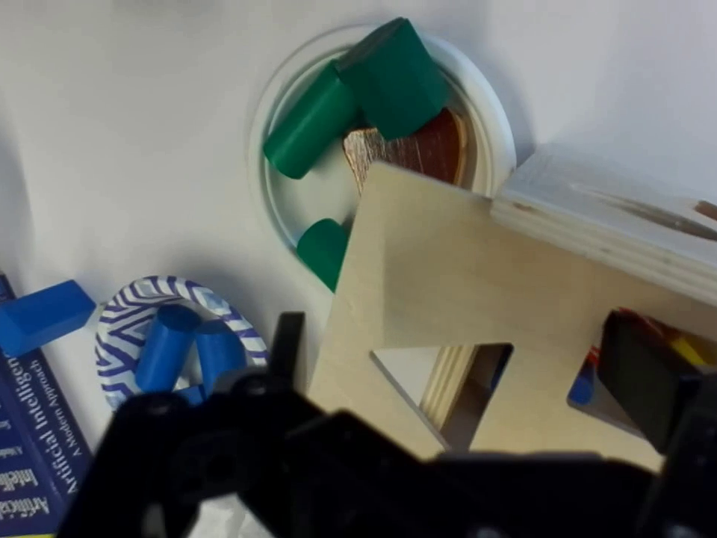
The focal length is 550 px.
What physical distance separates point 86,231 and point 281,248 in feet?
0.545

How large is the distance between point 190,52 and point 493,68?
180 mm

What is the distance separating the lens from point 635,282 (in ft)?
0.511

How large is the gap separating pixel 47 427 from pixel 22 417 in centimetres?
2.3

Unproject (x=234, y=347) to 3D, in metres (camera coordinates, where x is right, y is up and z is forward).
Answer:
(-0.080, -0.051, 0.352)

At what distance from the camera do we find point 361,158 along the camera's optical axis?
0.919ft

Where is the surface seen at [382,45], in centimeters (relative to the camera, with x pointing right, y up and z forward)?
(1.0, 9.7, 23.8)

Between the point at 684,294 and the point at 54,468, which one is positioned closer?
the point at 684,294

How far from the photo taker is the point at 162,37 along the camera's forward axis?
0.332 metres

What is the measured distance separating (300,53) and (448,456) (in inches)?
9.98

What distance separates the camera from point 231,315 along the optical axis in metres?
0.325

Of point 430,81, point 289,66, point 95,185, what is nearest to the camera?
point 430,81

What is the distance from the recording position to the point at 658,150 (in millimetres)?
252

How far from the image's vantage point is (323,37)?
290mm

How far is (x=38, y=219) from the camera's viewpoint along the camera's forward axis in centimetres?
41.8

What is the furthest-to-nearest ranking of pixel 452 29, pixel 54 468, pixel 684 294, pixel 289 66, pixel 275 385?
1. pixel 54 468
2. pixel 289 66
3. pixel 452 29
4. pixel 684 294
5. pixel 275 385

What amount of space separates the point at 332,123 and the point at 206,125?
0.101 metres

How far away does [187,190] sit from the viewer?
357mm

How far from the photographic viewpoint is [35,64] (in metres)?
0.375

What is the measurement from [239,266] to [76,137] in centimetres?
15.1

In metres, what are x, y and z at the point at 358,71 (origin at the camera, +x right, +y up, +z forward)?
(0.000, 0.088, 0.244)

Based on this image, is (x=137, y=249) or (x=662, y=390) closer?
(x=662, y=390)
